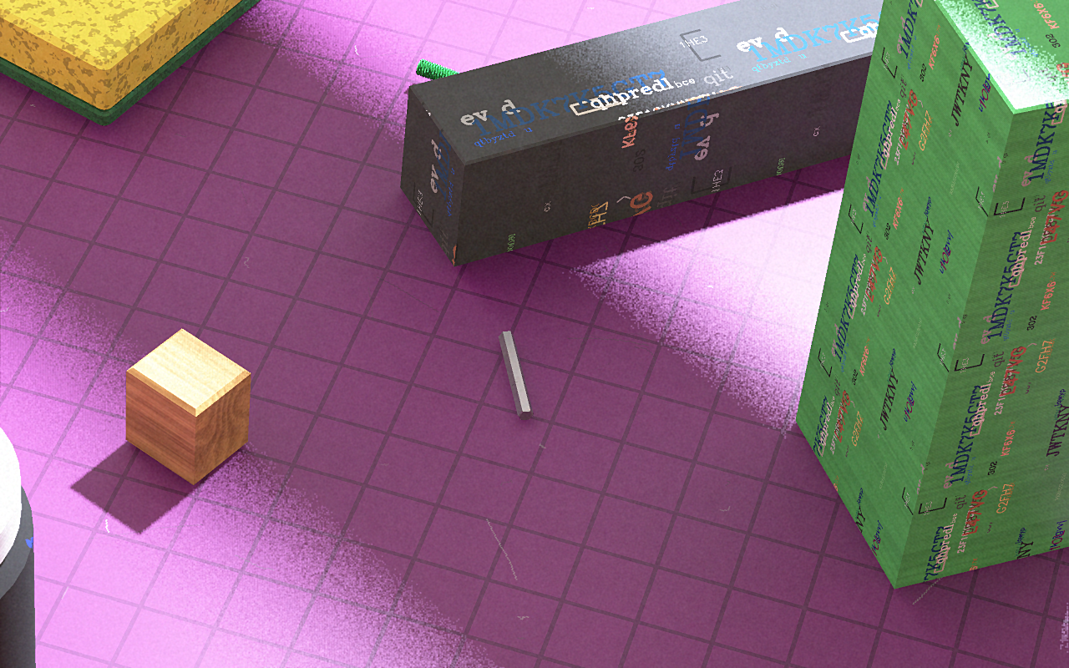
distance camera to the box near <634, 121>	1.104 m
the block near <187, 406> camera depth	1.014 m
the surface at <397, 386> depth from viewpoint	1.072 m
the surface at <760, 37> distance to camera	1.138 m
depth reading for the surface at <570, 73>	1.116 m
